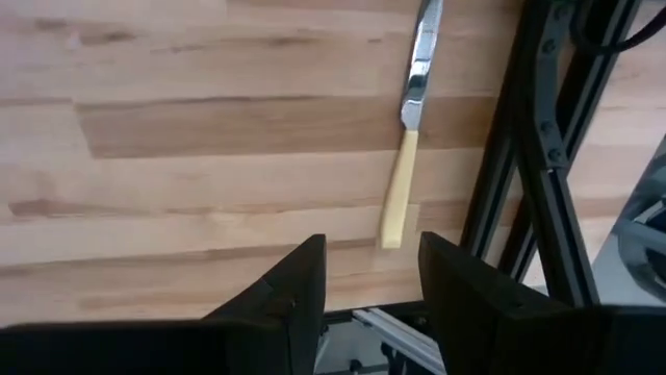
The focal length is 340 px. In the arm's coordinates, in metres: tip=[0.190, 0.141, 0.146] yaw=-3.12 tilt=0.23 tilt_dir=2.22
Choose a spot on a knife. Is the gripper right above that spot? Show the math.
Knife: at (409, 135)
Spot straight below the gripper: (322, 100)
Error right in the image ≈ 0.069 m
Error up in the image ≈ -0.032 m
Image right, in the arm's axes = (cos(yaw), sin(yaw)) = (cos(-3.12), sin(-3.12)) = (-1.000, -0.022)
Image up, in the arm's axes = (-sin(yaw), cos(yaw)) = (0.022, -1.000)
Move = error right × image right + error up × image up = 0.069 × (-1.000, -0.022) + (-0.032) × (0.022, -1.000) = (-0.070, 0.030) m
Goal = tip + move = (0.190, 0.141) + (-0.070, 0.030) = (0.120, 0.171) m
Length of the move = √((-0.070)² + 0.030²) = 0.076 m
Lined up (within 0.02 m)? 0.076 ≥ 0.02, so no
